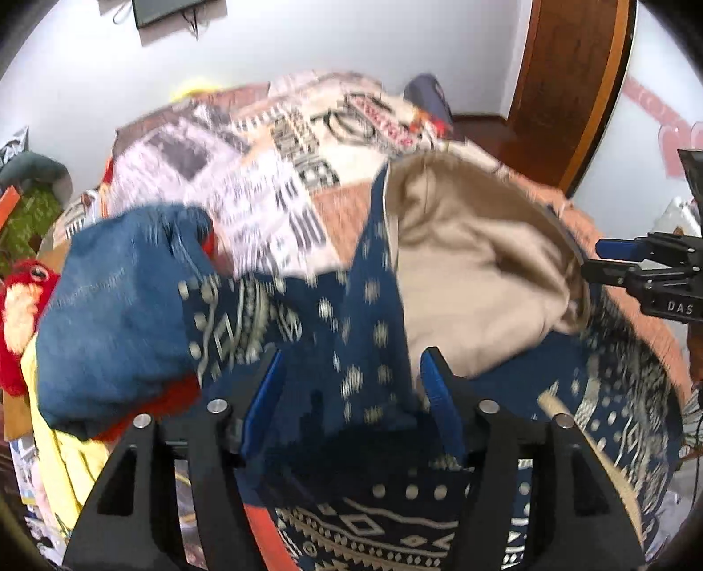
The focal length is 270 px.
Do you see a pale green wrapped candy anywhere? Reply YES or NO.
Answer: NO.
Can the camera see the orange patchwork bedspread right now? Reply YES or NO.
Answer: YES.
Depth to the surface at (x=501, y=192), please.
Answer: 198 mm.
